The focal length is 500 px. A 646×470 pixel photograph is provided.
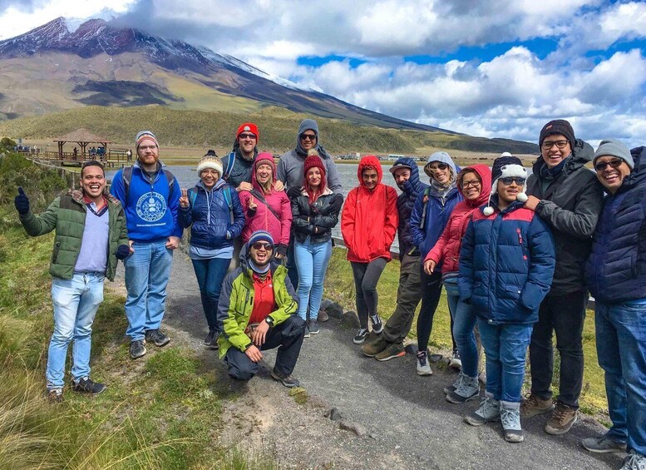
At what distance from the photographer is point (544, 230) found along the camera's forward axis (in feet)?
11.6

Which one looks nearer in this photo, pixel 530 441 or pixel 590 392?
pixel 530 441

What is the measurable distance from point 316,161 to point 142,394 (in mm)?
2795

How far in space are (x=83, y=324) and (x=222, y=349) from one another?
121cm

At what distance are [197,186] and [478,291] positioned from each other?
2.90 metres

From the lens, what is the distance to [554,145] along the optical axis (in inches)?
144

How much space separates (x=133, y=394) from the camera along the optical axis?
4453 millimetres

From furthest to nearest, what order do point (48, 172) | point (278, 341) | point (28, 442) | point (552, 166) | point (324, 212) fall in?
point (48, 172), point (324, 212), point (278, 341), point (552, 166), point (28, 442)

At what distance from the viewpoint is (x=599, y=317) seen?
3.60 meters

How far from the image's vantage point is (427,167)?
15.3 ft

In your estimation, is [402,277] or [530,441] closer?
[530,441]

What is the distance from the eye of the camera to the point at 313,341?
592 cm

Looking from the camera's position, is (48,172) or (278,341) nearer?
(278,341)

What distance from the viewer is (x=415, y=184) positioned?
16.8 ft

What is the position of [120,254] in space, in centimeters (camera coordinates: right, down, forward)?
(-177, 18, 438)

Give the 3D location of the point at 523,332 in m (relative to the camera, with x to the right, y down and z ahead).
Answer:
(1.49, 0.72, 3.71)

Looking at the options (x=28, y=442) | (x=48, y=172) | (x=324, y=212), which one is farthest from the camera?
(x=48, y=172)

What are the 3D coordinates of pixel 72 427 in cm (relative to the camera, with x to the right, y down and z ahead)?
(-174, 134, 347)

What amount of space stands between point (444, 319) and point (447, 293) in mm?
5510

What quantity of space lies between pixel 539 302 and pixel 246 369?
2.36 m

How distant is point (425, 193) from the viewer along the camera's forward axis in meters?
4.84

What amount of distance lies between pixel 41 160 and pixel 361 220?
3736cm

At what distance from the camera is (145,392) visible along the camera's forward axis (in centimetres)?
450
